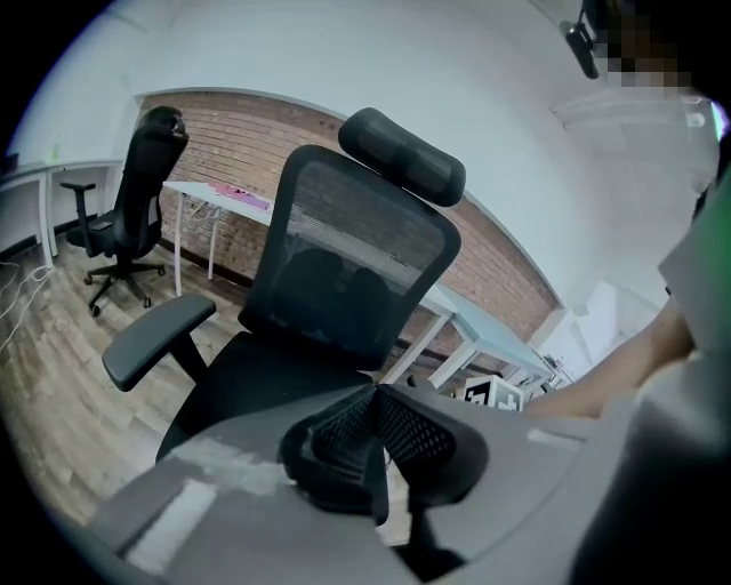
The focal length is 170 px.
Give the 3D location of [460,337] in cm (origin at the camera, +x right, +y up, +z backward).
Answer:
(94.6, -38.7, -169.9)

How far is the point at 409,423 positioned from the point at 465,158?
135.3 centimetres

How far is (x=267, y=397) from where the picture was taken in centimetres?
34.8

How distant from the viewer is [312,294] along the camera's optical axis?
1.389 ft

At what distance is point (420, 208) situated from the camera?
41.7cm

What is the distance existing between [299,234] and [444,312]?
2.375 feet

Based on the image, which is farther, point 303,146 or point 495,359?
point 495,359

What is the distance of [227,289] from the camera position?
1.108m

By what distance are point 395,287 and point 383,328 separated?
0.405 ft

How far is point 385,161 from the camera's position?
0.359m

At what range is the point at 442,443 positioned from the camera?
0.184 feet

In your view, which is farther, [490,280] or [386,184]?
[490,280]

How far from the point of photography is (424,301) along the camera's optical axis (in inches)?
30.07

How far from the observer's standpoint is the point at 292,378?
428 mm

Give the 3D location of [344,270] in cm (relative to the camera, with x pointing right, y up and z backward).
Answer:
(-7.0, 7.8, -42.1)

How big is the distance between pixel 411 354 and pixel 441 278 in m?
0.730

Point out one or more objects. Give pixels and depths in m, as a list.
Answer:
- office chair (343, 286): 0.432 m

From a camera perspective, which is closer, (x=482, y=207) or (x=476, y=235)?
(x=482, y=207)
